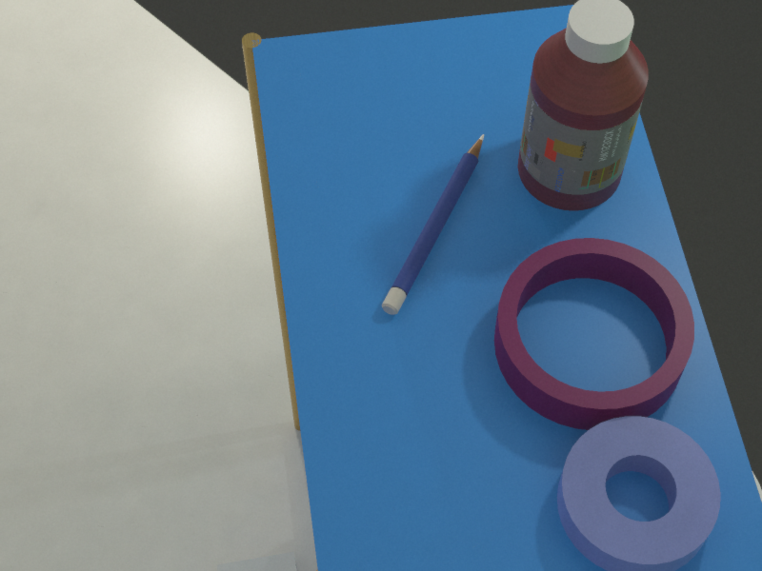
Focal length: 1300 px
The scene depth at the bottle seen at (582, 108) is 612 mm.
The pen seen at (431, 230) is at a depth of 665 mm.
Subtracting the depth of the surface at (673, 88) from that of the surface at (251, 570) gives -1259 mm.
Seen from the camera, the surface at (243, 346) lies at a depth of 1239 mm.
